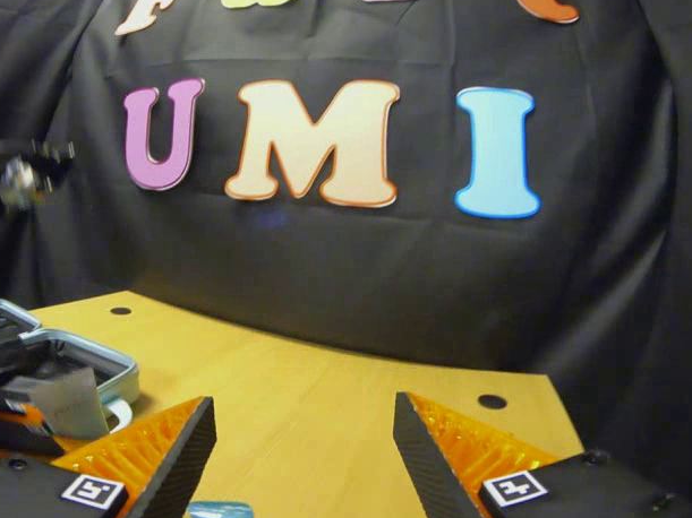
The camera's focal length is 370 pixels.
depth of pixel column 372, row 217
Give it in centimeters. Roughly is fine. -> The distance between the lens and pixel column 372, row 217 is 73 centimeters.
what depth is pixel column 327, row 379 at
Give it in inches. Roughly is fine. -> Along the camera's viewing axis, pixel column 327, row 379 is 25 inches out.
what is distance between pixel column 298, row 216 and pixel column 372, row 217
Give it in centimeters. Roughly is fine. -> The vector from pixel column 298, row 216 to pixel column 372, row 217 has a length of 16 centimeters.
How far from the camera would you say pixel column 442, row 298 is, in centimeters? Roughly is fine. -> Relative to the camera, pixel column 442, row 298 sits at a depth of 72 centimeters.
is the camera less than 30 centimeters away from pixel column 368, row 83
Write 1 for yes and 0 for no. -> 0
